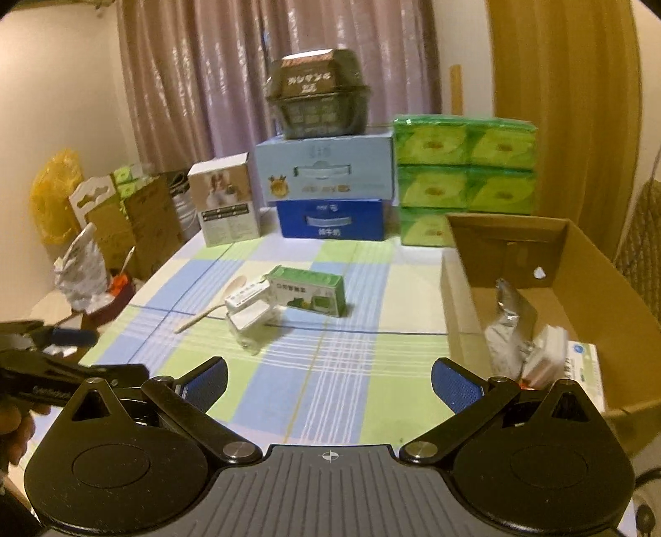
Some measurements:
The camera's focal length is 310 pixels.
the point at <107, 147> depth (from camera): 149 cm
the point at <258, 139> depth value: 155 cm
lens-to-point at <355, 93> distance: 51 cm
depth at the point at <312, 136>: 58 cm
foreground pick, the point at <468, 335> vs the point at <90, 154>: the point at <468, 335>
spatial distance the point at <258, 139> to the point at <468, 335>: 158 cm
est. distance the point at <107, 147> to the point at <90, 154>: 16 cm
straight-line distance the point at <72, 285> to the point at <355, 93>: 123 cm
